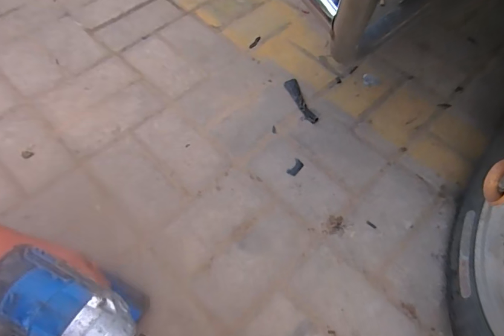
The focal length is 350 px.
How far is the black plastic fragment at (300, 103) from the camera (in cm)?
70.7
